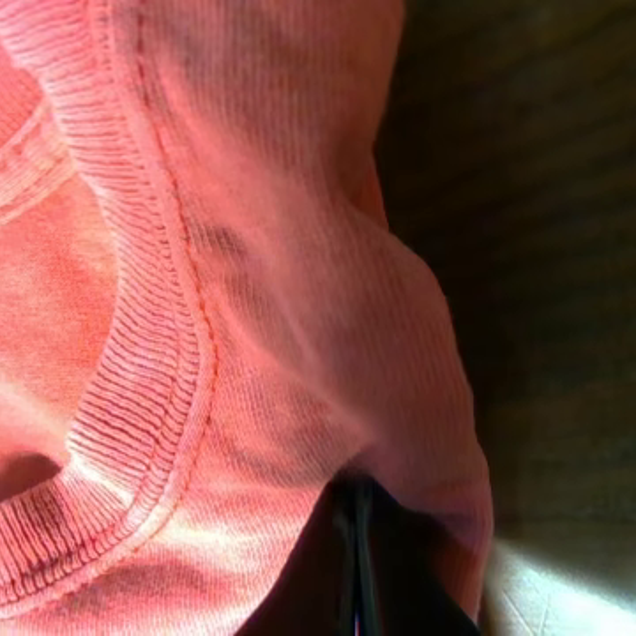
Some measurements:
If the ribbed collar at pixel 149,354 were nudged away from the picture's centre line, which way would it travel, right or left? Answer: left
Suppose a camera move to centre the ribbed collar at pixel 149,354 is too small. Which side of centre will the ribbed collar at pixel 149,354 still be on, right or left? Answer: left
